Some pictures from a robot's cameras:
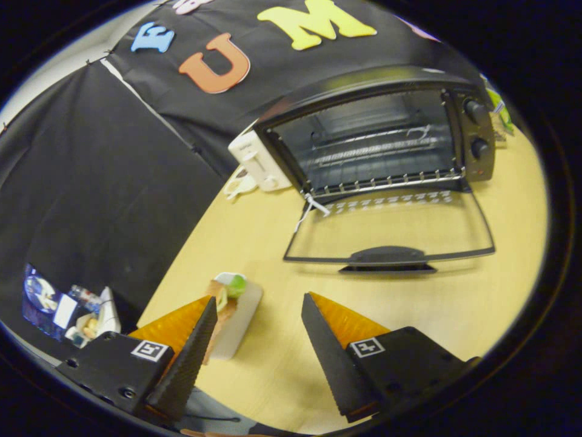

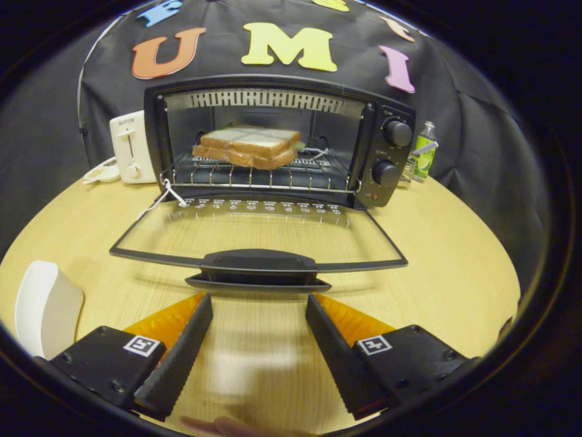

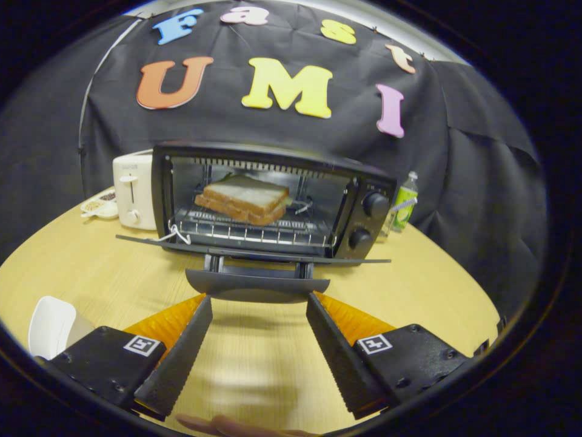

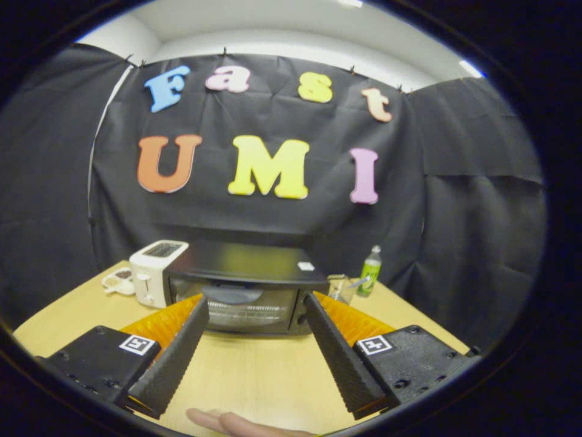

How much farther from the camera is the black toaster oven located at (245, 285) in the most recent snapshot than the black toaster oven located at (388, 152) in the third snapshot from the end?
10.6 centimeters
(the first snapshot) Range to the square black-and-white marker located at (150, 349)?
about 4.6 centimeters
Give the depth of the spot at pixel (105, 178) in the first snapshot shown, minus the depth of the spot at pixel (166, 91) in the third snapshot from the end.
41.6 centimeters
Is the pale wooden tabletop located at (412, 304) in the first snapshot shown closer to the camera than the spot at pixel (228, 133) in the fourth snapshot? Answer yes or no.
yes
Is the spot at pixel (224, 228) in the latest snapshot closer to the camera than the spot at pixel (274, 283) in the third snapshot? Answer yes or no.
no
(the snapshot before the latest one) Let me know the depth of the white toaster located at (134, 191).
about 24.5 centimeters
